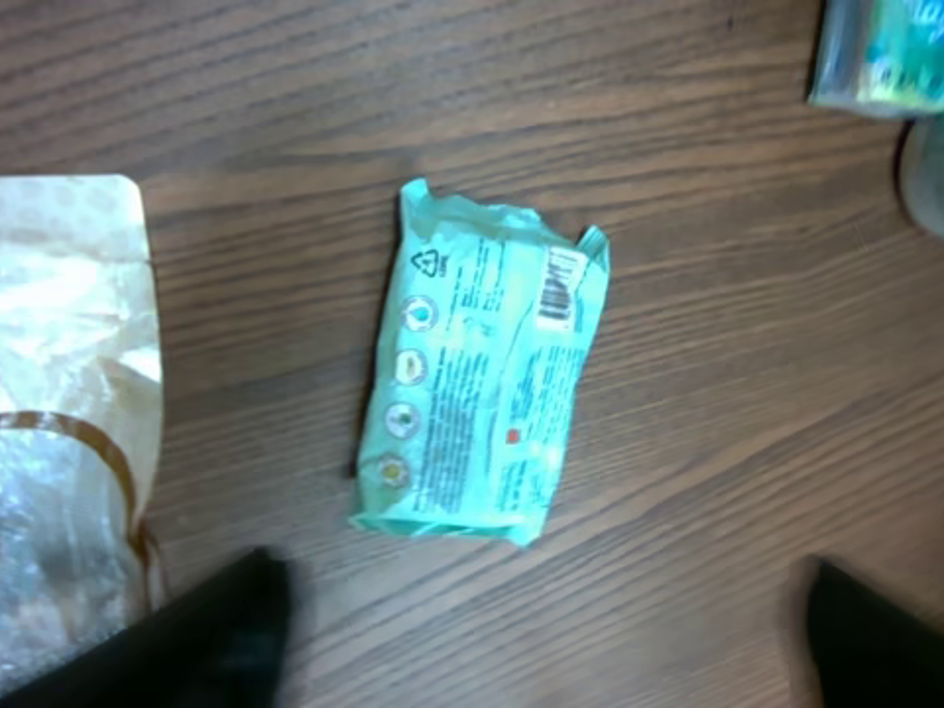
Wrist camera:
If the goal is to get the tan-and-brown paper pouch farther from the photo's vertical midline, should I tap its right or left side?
right

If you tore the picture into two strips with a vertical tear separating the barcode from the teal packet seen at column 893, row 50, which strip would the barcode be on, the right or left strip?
left

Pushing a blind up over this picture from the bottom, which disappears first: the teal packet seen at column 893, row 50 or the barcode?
the barcode

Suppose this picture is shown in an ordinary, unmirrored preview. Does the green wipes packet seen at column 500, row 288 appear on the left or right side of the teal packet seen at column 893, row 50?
left

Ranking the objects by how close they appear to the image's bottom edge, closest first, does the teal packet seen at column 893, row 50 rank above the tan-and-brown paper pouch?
no

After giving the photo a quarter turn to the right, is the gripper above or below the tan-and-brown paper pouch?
below

